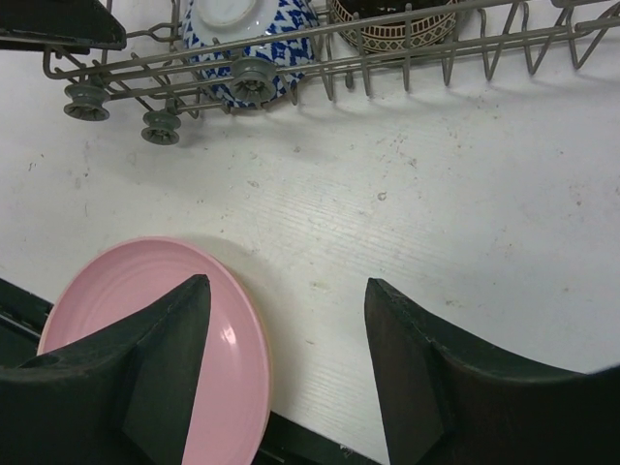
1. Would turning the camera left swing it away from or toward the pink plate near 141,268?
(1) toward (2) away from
1
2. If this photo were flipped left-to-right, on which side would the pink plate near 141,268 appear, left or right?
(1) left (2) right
2
